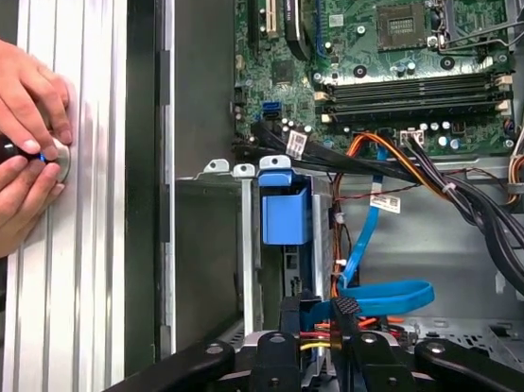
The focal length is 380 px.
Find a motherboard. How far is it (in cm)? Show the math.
Position in the image: (385, 37)
Opposite edges: (235, 44), (512, 48)
Span in pixels = sqrt((512 - 235)**2 + (48 - 44)**2) = 277 px
Real span ~ 25.3 cm
Distance from the camera = focal length * real span / span in pixels = 380 * 25.3 / 277 = 34.7 cm
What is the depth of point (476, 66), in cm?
32.1
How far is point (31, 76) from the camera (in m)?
0.390
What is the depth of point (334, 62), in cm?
34.9
